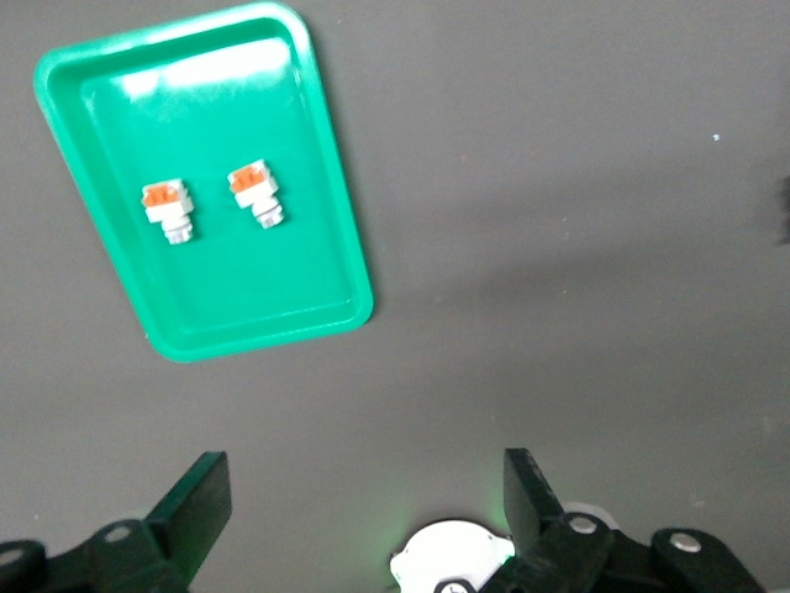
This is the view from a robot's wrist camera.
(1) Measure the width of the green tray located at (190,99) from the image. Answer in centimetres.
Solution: About 26.3 cm, judging by the image.
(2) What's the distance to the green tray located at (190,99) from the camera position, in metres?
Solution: The depth is 0.473 m.
